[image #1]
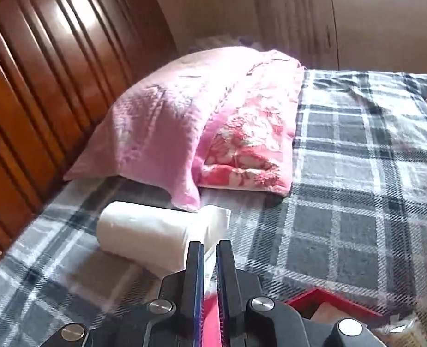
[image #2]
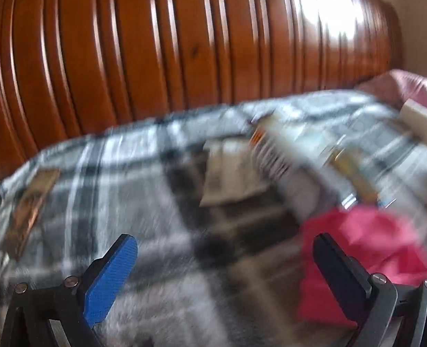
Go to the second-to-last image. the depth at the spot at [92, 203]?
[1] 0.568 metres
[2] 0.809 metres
1
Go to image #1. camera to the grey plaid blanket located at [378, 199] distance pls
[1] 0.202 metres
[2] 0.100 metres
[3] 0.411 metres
3
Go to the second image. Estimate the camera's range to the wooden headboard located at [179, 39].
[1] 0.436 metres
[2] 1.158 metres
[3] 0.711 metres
1
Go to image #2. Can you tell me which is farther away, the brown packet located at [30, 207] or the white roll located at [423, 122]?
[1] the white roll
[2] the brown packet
1
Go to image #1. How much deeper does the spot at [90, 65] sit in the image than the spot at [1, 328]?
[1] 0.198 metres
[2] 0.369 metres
2
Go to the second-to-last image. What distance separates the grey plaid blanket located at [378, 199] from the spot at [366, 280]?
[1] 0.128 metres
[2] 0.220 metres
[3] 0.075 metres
1
